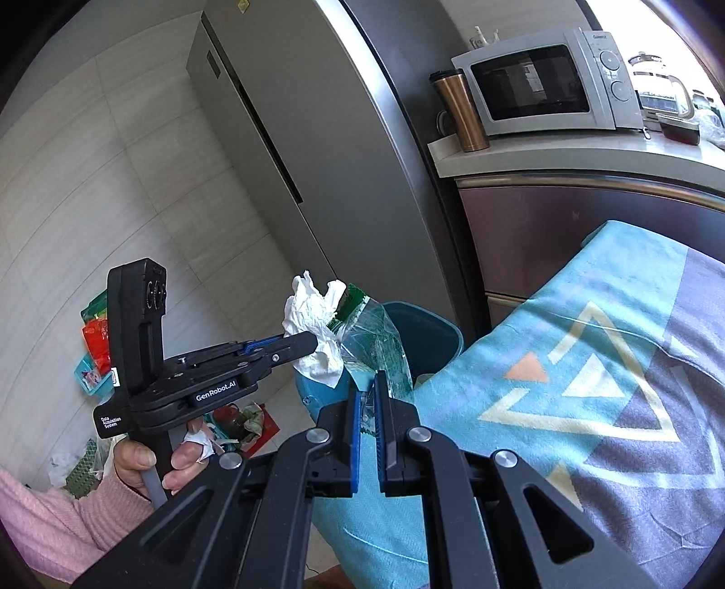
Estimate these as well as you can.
1. distance from the teal patterned cloth located at x=589, y=385 to the spot at x=226, y=220?
(A) 887 millimetres (B) 1398 millimetres
(B) 1398 millimetres
2. nearer the camera? the teal patterned cloth located at x=589, y=385 or the spot at x=423, y=291
(A) the spot at x=423, y=291 (B) the teal patterned cloth located at x=589, y=385
(B) the teal patterned cloth located at x=589, y=385
3. Estimate how far from the lens the spot at x=172, y=480 is.
(A) 142 millimetres (B) 294 millimetres (C) 204 millimetres
(A) 142 millimetres
4. What's the distance from my viewpoint to the spot at x=226, y=220?
(A) 1163 millimetres (B) 1635 millimetres
(A) 1163 millimetres
5. Distance to the spot at x=519, y=256 exceeds distance to the spot at x=152, y=321 by how much?
(A) 849 millimetres (B) 410 millimetres
(B) 410 millimetres
